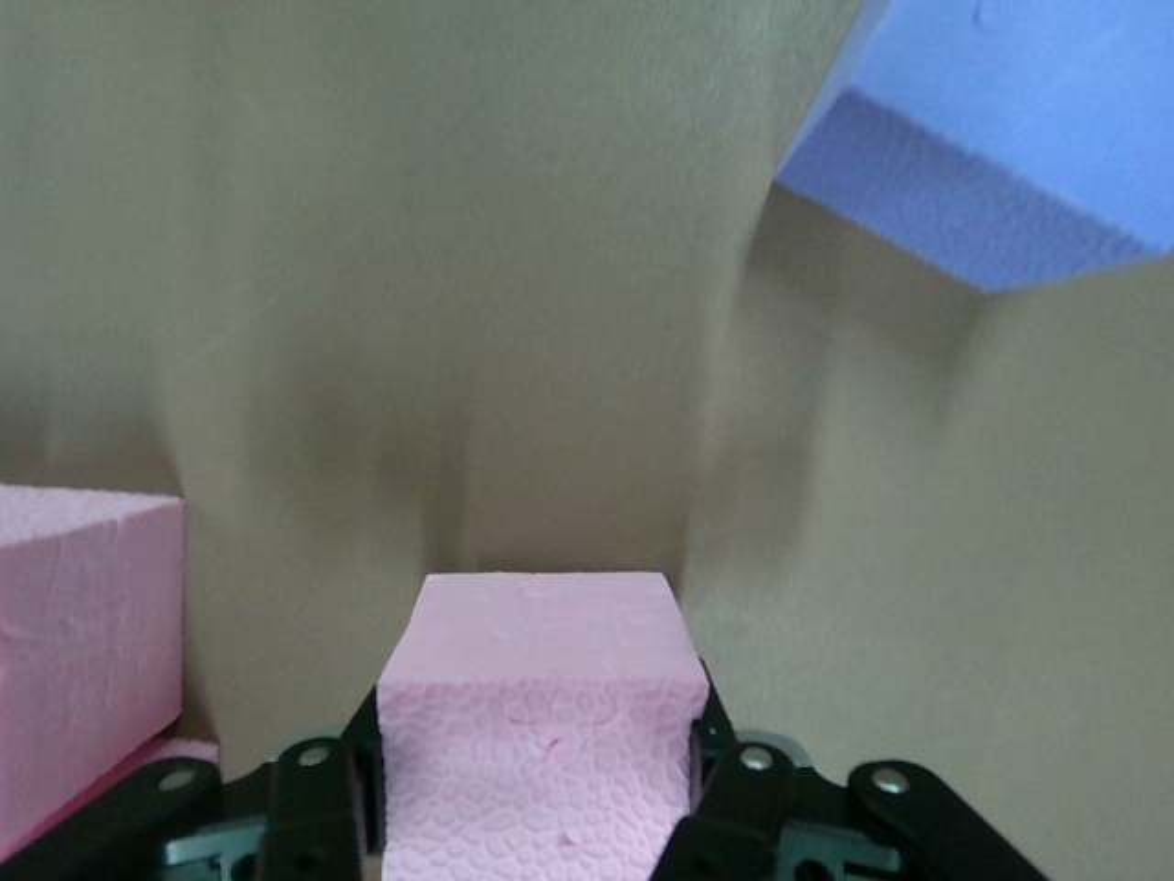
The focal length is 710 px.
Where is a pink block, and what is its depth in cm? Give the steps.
Pixel: (540, 696)
Edge pixels: (382, 729), (689, 725)
Apparent size = sqrt((689 - 382)**2 + (729 - 725)**2) = 307 px
True size ~ 5.3 cm
Distance = focal length * true size / apparent size = 710 * 5.3 / 307 = 12.3 cm
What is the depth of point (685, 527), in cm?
18.4
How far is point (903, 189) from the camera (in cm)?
13.9
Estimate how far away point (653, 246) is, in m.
0.18
